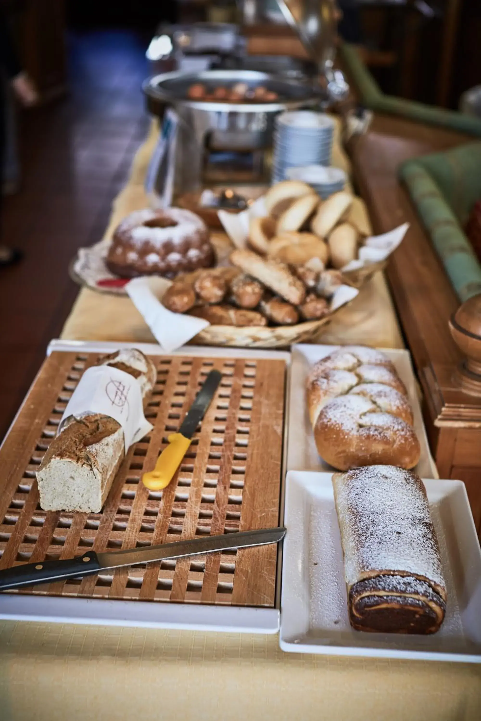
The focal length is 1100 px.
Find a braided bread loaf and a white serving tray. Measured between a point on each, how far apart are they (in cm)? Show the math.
Braided bread loaf: pixel (360, 410), depth ≈ 146.2 cm
White serving tray: pixel (303, 425), depth ≈ 154.7 cm
Gap in the image plane ≈ 7.6 cm
Depth gap = 154.7 - 146.2 = 8.5 cm
Straight-line distance = √(gap in the image plane² + depth gap²) = √(7.6² + 8.5²) = 11.4 cm
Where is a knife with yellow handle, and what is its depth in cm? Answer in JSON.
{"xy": [181, 437], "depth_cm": 147.8}
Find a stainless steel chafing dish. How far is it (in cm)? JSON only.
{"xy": [226, 113], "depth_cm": 233.8}
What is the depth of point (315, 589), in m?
1.280
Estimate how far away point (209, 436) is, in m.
1.509
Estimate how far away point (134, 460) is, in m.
1.458
